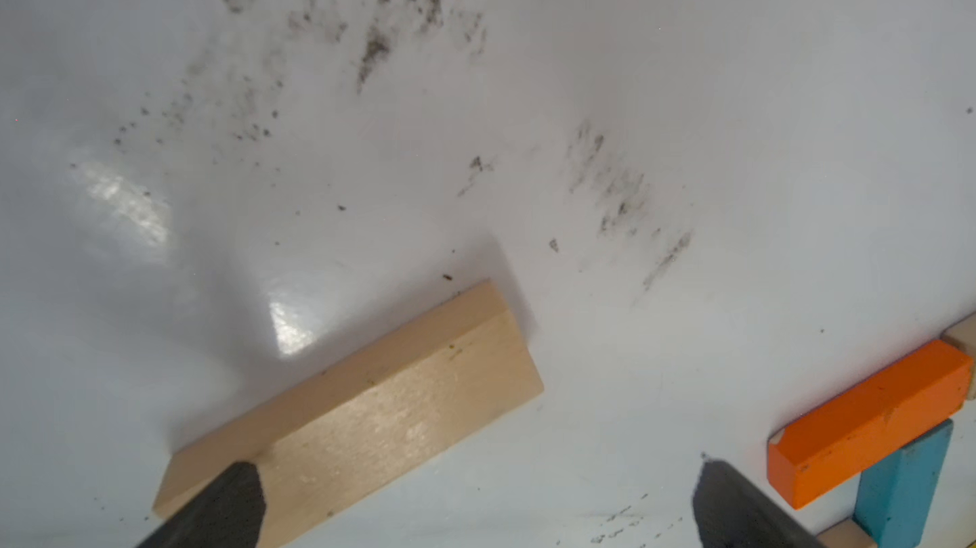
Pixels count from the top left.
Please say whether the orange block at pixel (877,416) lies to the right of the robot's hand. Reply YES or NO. YES
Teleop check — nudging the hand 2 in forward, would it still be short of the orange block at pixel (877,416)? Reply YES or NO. YES
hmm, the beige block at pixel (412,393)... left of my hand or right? Confirmed: left.
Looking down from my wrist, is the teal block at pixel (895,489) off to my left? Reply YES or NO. NO
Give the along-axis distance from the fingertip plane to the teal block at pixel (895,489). About 2.8 in.
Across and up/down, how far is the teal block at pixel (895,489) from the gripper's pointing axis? Shift 7.3 in right and 4.0 in down.
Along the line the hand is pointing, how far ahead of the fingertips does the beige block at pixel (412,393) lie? 0.7 in ahead.
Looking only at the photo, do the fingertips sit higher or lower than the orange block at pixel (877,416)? In the photo, the fingertips appear lower than the orange block at pixel (877,416).
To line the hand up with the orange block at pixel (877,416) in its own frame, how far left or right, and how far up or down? Move 6.1 in right and 2.0 in down.
